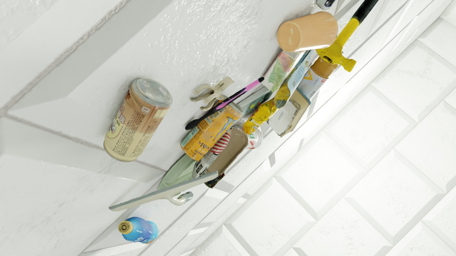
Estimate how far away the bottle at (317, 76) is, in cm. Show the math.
Edges: (336, 64), (308, 99)
Actual span ~ 14.0 cm
Span in pixels = sqrt((336 - 308)**2 + (99 - 64)**2) = 45 px
Focal length ~ 330 px
Distance = focal length * actual span / span in pixels = 330 * 14.0 / 45 = 102.7 cm
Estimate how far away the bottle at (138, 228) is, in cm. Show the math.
Edges: (118, 227), (158, 232)
Actual span ~ 10.8 cm
Span in pixels = sqrt((158 - 118)**2 + (232 - 227)**2) = 40 px
Distance = focal length * actual span / span in pixels = 330 * 10.8 / 40 = 89.1 cm
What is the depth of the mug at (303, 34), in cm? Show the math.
Edges: (277, 43), (338, 25)
Actual span ~ 12.8 cm
Span in pixels = sqrt((338 - 277)**2 + (43 - 25)**2) = 64 px
Distance = focal length * actual span / span in pixels = 330 * 12.8 / 64 = 66.0 cm
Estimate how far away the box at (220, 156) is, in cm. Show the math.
Edges: (194, 178), (242, 130)
Actual span ~ 15.8 cm
Span in pixels = sqrt((242 - 194)**2 + (178 - 130)**2) = 68 px
Distance = focal length * actual span / span in pixels = 330 * 15.8 / 68 = 76.7 cm
